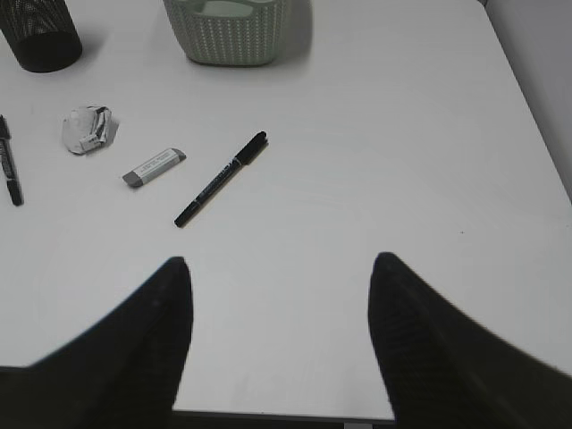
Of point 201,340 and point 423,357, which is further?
point 201,340

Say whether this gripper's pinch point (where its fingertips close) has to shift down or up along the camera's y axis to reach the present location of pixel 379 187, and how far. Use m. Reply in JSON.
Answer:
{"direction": "up", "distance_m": 0.036}

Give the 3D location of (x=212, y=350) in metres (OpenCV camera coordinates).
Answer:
(-0.057, 0.116, 0.334)

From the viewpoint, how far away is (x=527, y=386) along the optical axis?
64 millimetres

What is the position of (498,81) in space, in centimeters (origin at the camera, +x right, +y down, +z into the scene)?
(25.4, -14.1, 53.4)

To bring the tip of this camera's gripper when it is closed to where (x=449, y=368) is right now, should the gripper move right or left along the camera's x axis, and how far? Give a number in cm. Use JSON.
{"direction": "right", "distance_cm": 2.7}

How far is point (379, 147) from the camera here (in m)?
0.47

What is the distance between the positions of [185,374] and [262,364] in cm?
5.6

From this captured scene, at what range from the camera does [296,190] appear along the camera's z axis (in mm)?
428

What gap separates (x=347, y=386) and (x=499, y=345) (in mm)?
267

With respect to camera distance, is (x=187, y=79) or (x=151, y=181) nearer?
(x=151, y=181)

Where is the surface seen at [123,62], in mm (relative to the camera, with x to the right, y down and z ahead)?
(-203, -168, 546)

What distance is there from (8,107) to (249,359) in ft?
1.30

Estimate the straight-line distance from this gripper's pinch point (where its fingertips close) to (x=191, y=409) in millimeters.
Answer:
235

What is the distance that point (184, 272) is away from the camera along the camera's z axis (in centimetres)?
10.9

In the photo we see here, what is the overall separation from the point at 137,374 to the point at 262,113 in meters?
0.43

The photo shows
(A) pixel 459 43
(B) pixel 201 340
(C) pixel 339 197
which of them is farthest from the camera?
(A) pixel 459 43

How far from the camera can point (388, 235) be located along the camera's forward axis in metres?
0.40

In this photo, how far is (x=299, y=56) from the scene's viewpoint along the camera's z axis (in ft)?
1.83

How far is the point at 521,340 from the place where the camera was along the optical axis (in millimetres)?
342

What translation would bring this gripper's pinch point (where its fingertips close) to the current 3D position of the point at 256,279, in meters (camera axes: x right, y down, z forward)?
(-0.025, 0.043, 0.249)

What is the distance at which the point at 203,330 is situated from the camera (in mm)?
343

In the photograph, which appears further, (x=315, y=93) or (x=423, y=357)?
(x=315, y=93)

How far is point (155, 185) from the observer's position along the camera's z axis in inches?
16.92

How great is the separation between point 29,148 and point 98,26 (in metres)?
0.23

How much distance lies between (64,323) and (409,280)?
32.7 centimetres

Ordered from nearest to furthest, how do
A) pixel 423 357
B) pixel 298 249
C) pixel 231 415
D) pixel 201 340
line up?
pixel 423 357, pixel 231 415, pixel 201 340, pixel 298 249
